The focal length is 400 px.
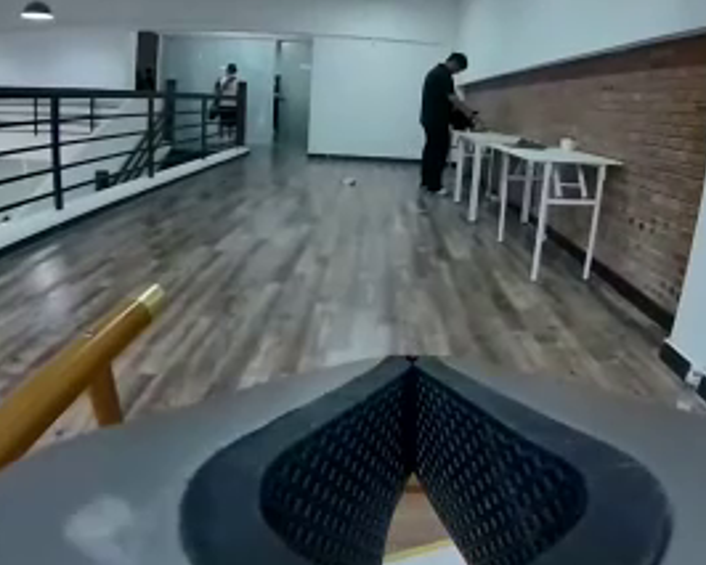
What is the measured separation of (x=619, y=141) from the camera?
1.929 m

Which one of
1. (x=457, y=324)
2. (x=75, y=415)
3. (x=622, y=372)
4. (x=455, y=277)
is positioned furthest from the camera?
(x=455, y=277)

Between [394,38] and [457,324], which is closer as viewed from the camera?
[457,324]

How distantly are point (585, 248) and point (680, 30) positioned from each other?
1.517 meters

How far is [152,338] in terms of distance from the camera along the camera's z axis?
65.15 inches

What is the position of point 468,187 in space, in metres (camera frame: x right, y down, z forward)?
(1.317, -1.059, 4.365)

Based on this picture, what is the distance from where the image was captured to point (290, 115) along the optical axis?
5.400 metres

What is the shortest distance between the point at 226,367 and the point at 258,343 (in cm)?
19.3

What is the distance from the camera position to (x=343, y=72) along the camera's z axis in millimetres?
5058

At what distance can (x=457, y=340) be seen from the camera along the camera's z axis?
1731 millimetres

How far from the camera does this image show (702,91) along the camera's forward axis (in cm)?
122.8

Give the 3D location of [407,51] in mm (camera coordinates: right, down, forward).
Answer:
(722, -3198, 4925)

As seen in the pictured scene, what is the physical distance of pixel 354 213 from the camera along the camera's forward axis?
11.519 feet

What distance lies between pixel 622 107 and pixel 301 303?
6.864 ft

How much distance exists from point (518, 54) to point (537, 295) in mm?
2371

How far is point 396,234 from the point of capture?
118.17 inches

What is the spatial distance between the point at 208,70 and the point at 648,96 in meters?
5.454

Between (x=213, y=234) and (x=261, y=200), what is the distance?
40.96 inches

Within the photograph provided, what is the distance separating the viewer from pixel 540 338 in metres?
1.713

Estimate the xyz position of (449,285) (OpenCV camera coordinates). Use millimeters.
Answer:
(534, 26, 2225)

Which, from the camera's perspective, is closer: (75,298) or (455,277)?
(75,298)

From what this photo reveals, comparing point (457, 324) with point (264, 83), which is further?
point (264, 83)

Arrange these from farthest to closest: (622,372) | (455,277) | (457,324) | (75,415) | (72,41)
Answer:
(72,41) > (455,277) > (457,324) > (622,372) > (75,415)
